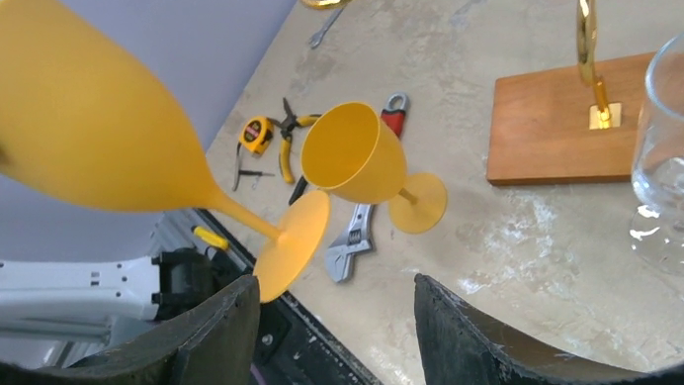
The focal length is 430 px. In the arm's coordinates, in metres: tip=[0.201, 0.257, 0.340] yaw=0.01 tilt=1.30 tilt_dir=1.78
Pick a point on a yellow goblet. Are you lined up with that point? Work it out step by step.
Yellow goblet: pixel (354, 147)
Spot straight below the gripper: (540, 356)
Error right in the image: about -0.112 m
Error up in the image: about 0.193 m
Image right, in the arm's axes = (cos(yaw), sin(yaw)) = (cos(0.01), sin(0.01)) = (1.000, 0.010)
Image up, in the arm's axes = (-sin(yaw), cos(yaw)) = (-0.010, 1.000)
Move = error right * image right + error up * image up = -0.112 * (1.000, 0.010) + 0.193 * (-0.010, 1.000) = (-0.114, 0.192) m
New position = tip + move = (0.201, 0.257) + (-0.114, 0.192) = (0.087, 0.449) m
Length of the move = sqrt((-0.114)^2 + 0.192^2) = 0.223 m
Lined up (within 0.02 m)? 0.223 >= 0.02, so no
